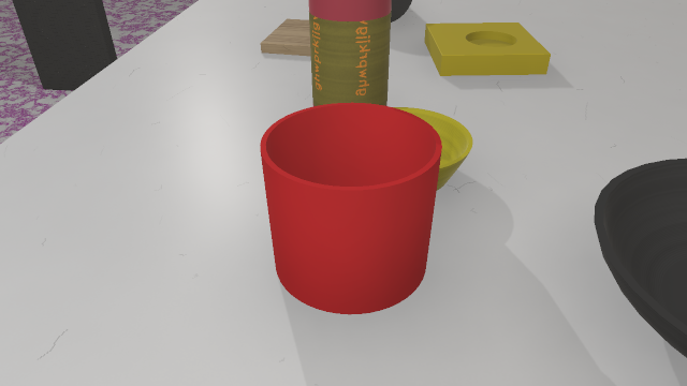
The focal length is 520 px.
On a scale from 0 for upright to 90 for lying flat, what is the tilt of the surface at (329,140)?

1°

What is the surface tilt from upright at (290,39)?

89°

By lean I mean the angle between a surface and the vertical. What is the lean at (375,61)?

0°

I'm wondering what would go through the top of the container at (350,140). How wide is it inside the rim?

2.3 in

